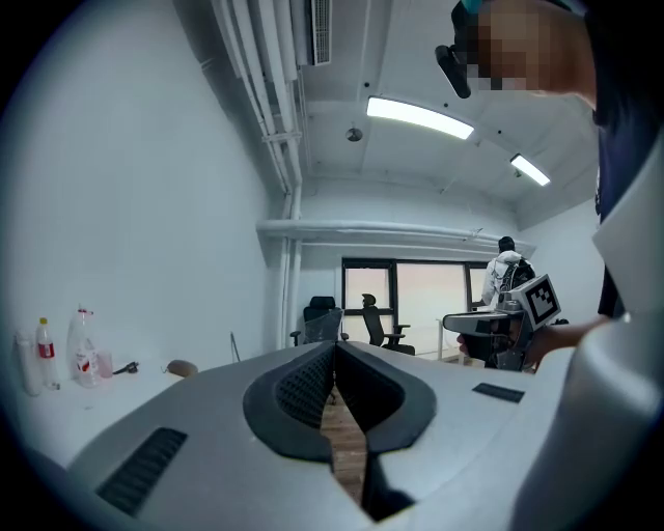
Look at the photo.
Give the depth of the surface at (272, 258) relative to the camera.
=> 2.35m
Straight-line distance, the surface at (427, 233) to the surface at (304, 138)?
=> 2.11m
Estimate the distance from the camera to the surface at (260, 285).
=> 2.07m
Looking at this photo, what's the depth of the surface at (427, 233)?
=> 1.94m
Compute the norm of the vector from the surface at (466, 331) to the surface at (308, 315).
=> 2.02m
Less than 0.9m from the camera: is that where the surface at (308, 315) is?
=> no
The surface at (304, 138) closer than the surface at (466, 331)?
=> no
